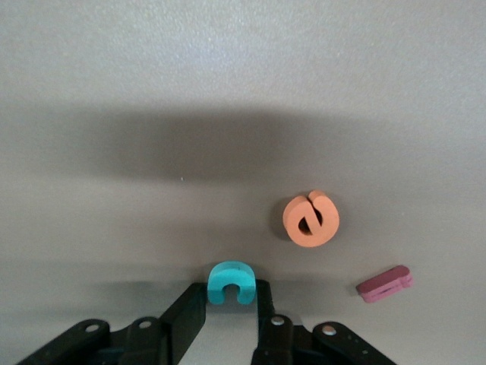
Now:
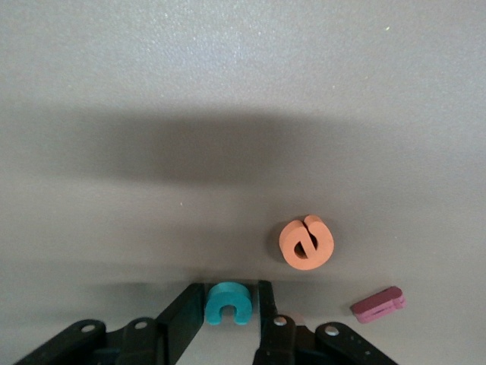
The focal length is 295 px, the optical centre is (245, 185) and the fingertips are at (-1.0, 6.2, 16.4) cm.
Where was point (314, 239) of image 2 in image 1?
[319, 214]
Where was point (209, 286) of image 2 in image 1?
[212, 268]
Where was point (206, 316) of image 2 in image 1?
[208, 298]
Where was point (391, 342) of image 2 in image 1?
[397, 323]
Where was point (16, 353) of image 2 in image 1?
[20, 352]
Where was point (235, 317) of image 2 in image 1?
[239, 297]
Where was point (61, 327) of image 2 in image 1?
[64, 326]
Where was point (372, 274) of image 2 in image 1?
[378, 253]
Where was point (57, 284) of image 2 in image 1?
[60, 281]
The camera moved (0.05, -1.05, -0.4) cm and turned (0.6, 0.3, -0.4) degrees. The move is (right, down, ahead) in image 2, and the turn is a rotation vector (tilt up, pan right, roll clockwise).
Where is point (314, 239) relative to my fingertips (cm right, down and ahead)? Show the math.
Same point in image 1: (319, 214)
Lens distortion: small
With the camera's turn undone = (319, 214) rotated by (-0.6, -0.3, 0.4) degrees = (317, 218)
Parallax in y = 218 - 239 = -21 px
Pixels from centre = 218 - 185 = 33 px
Depth = (focal length · move down - pixels from centre · move ahead) / parallax = (295 · (-1.05) - 33 · (-0.4)) / (-21) = (-309.75 - (-13.2)) / (-21) = -296.55 / (-21) = 14.1 cm
Right of the camera = (x - centre x) · depth / focal length = (314 - 245) · 14.1 / 295 = 3.3 cm
Down from the camera = (y - centre y) · depth / focal length = (239 - 185) · 14.1 / 295 = 2.6 cm
Offset = (right, down, depth) - fingertips = (3.3, 2.6, 14.1) - (-1.0, 6.2, 16.4) = (4.3, -3.6, -2.3) cm
Between the fingers? no
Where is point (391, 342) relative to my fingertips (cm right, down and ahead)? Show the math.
Same point in image 1: (397, 323)
Lens distortion: small
With the camera's turn undone = (397, 323) rotated by (-0.6, -0.3, 0.4) degrees = (395, 327)
Parallax in y = 327 - 342 = -15 px
Pixels from centre = 327 - 185 = 142 px
Depth = (focal length · move down - pixels from centre · move ahead) / parallax = (295 · (-1.05) - 142 · (-0.4)) / (-15) = (-309.75 - (-56.8)) / (-15) = -252.95 / (-15) = 16.9 cm
Right of the camera ≈ 8.5 cm
Down from the camera ≈ 9.1 cm
Offset = (right, down, depth) - fingertips = (8.5, 9.1, 16.9) - (-1.0, 6.2, 16.4) = (9.5, 2.9, 0.5) cm
Between the fingers? no
